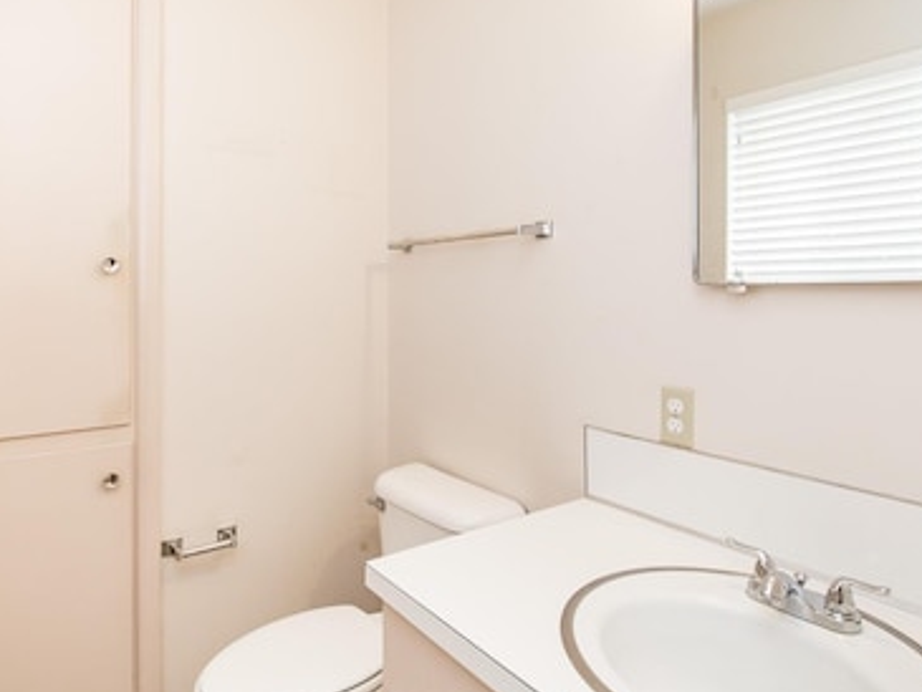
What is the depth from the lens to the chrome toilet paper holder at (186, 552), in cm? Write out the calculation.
Edge pixels: (160, 553), (238, 535)
Physical span parallel to the image plane: about 22.3 cm
Span in pixels = sqrt((238 - 160)^2 + (553 - 535)^2) = 80 px
Focal length: about 590 px
Distance from the camera = focal length * physical span / span in pixels = 590 * 22.3 / 80 = 164.5 cm
